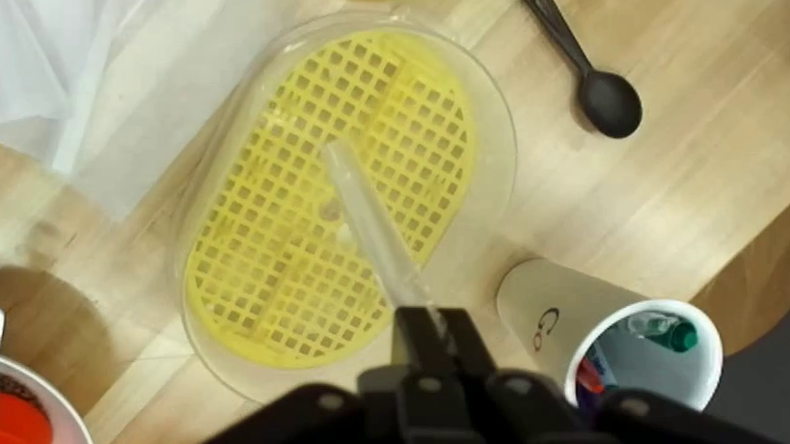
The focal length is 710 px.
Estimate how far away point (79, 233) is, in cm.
45.1
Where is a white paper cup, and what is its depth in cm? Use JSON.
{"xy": [560, 309], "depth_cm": 41.4}
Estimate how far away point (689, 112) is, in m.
0.485
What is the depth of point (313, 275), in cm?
46.4
